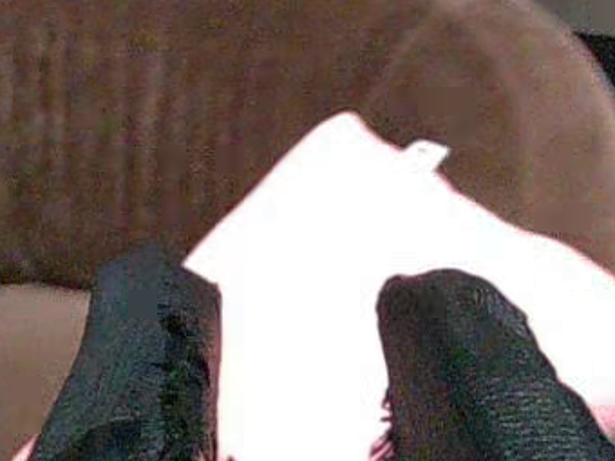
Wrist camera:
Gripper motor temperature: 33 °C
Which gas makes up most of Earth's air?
Nitrogen
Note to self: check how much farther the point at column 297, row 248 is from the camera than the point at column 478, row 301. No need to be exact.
317mm
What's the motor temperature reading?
33 °C
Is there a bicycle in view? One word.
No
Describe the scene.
Two dark, textured gripper fingers reach in from the bottom of the photo. Between and beyond them is a bright white, overexposed item with a small tab on its edge. Behind it is a brown, soft-looking surface with a rounded edge.
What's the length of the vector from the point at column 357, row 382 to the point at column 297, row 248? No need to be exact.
94mm
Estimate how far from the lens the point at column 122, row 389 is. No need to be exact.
65mm
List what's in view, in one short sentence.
Two dark gripper fingers, a bright white item with a small tab, and a brown, soft-looking surface are in view.
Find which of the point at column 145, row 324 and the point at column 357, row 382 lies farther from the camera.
the point at column 357, row 382
